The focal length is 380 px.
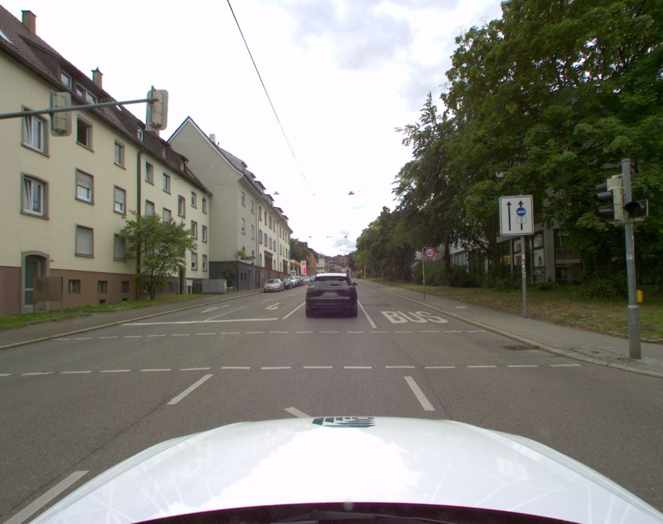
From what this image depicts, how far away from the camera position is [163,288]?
29049mm

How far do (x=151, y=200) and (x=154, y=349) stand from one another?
72.1ft

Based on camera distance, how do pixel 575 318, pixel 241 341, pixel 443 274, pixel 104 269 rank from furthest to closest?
pixel 443 274, pixel 104 269, pixel 575 318, pixel 241 341

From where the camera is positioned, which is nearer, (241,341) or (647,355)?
(647,355)

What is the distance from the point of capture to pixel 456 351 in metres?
7.52

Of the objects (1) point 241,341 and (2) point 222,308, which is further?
(2) point 222,308

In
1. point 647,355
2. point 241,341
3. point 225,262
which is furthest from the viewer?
point 225,262

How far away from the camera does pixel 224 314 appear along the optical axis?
16.4 m

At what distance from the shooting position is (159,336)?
35.0 ft

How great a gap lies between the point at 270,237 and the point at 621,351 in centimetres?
5314

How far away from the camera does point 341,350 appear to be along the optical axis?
7780 mm

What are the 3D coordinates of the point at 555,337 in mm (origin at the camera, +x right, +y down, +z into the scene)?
(5098, 1711, 8443)

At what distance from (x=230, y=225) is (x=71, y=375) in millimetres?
34165

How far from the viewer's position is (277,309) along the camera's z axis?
1790 cm

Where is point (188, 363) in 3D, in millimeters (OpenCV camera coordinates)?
(-2653, 1854, 6962)

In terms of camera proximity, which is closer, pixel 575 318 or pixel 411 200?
pixel 575 318

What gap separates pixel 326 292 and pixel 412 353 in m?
6.30

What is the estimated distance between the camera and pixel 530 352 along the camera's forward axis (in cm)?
736

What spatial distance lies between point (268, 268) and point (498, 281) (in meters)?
38.1

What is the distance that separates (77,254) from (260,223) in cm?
3129

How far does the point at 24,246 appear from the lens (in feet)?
54.3

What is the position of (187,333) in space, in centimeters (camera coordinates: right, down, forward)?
(-420, 206, 1098)

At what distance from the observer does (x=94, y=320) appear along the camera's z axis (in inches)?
582
